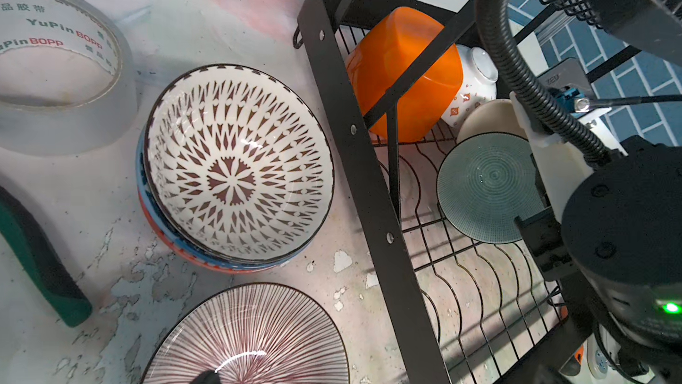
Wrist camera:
Input: For alignment with the tape roll at [32, 69], what lateral step should the arm take?
A) left: 23.7 cm B) right: 23.7 cm
Output: A)
Input: How far do I need to slide sideways to line up with the striped bowl at [267, 356]?
A) right: 7.5 cm B) left: 7.5 cm
Output: B)
Input: In this picture, the black-and-white bowl at [234, 168] is left of the gripper or right?
A) left B) right
Output: A)
Input: How far apart are the fingertips and the dish rack at [370, 182]?
A) 36.9 cm B) 71.9 cm C) 19.0 cm D) 9.7 cm
Output: C)
